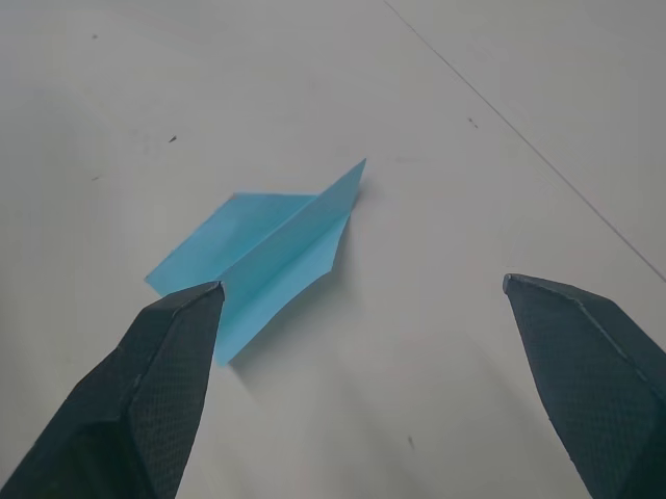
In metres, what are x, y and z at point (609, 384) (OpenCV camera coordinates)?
(0.045, 0.023, 0.066)

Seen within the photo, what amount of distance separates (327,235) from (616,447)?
0.568ft

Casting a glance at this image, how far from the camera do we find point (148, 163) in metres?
0.278

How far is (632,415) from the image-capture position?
6.1 cm

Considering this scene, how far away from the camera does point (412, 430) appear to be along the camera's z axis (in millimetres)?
183

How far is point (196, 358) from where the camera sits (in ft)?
0.265

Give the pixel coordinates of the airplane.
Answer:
(265, 261)

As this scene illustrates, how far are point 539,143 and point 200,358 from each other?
26.7 centimetres

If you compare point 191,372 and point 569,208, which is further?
point 569,208

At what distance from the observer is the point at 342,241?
237 mm

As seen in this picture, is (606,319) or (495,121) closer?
(606,319)

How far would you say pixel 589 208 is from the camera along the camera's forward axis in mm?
242

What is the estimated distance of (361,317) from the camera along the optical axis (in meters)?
0.213

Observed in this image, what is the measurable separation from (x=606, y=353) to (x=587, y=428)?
0.015 metres

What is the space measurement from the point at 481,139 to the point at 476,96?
0.148 ft

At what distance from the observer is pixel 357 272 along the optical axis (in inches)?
8.93

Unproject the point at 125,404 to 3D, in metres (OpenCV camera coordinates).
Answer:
(-0.029, 0.022, 0.057)

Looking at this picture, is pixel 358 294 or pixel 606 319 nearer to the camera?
pixel 606 319
